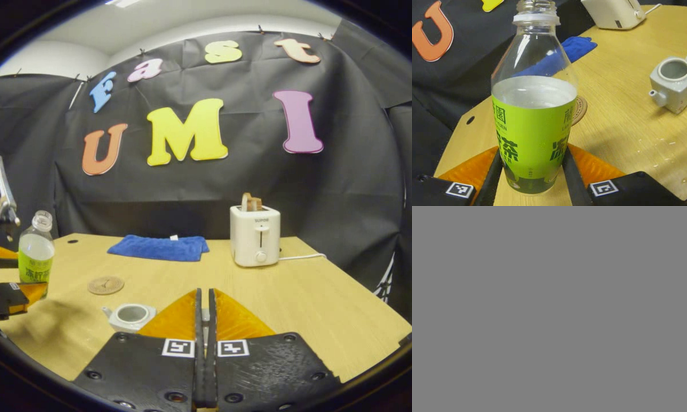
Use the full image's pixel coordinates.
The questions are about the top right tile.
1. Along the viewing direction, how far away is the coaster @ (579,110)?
Around 0.274 m
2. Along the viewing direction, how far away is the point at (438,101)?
Around 0.666 m
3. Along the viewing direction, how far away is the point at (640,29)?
Around 0.357 m
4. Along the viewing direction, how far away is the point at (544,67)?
Around 0.089 m
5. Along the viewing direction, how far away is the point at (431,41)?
Around 0.472 m
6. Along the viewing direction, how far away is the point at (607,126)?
Around 0.219 m
